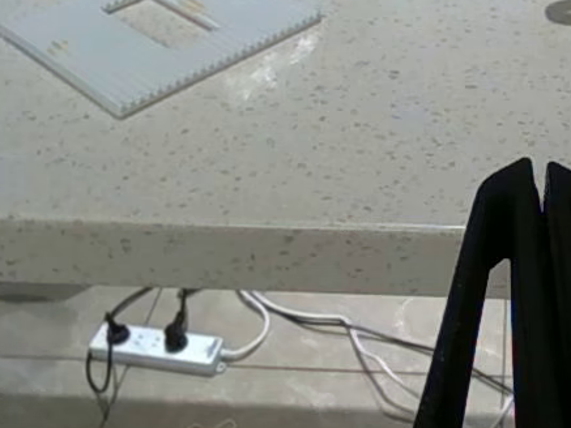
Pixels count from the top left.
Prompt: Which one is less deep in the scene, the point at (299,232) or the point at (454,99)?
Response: point at (299,232)

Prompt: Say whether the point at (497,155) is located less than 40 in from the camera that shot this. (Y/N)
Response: Y

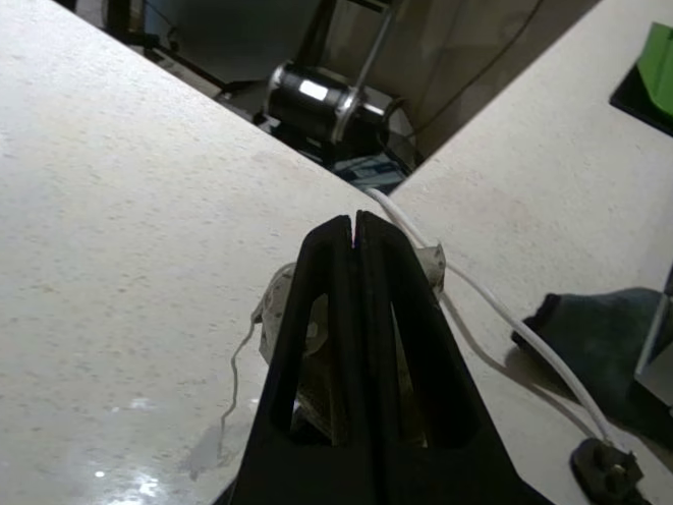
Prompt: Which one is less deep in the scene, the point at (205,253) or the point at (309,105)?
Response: point at (205,253)

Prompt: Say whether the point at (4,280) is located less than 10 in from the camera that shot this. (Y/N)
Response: N

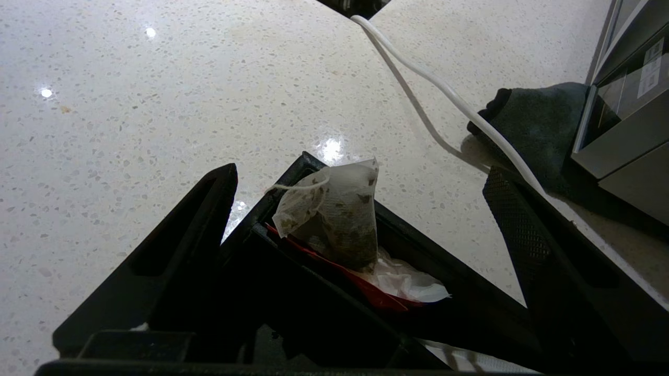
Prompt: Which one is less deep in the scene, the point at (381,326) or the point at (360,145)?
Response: point at (381,326)

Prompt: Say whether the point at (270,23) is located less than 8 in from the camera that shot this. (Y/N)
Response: N

